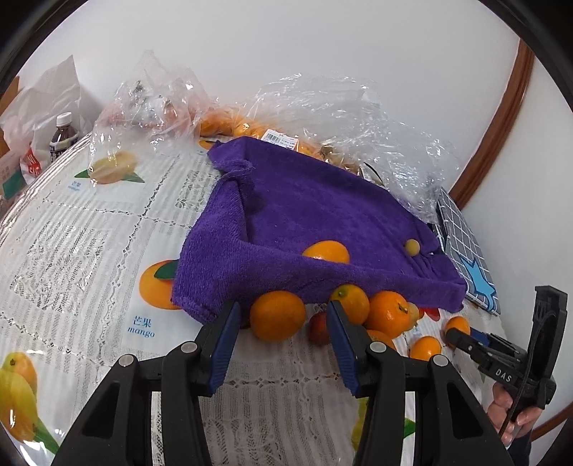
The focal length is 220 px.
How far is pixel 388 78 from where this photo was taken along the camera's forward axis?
0.349 m

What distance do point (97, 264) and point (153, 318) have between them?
60 mm

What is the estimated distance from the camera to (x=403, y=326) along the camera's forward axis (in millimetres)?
151

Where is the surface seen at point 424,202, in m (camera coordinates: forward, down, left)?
(0.367, -0.092, -0.280)

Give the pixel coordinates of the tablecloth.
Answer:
[90,233]

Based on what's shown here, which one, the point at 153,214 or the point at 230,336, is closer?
the point at 230,336

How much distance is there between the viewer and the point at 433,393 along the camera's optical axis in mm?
49

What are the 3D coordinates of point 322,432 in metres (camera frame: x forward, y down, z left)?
(0.098, 0.111, -0.024)

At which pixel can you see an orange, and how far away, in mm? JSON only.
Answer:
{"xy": [278, 314], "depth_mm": 121}

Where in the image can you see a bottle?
[63,136]

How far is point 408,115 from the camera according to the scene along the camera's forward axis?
0.417m

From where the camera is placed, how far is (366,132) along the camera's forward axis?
0.368m

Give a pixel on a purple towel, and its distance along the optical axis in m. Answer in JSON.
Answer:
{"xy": [315, 222], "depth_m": 0.243}

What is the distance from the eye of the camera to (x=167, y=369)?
0.199 ft

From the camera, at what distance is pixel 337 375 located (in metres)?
0.132

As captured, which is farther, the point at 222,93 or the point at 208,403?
the point at 222,93

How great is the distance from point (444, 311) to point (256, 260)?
0.281m

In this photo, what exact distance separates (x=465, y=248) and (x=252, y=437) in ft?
1.814

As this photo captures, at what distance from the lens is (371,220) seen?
31.0cm

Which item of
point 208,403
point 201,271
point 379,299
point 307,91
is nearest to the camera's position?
point 208,403

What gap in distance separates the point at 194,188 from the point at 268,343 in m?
0.167
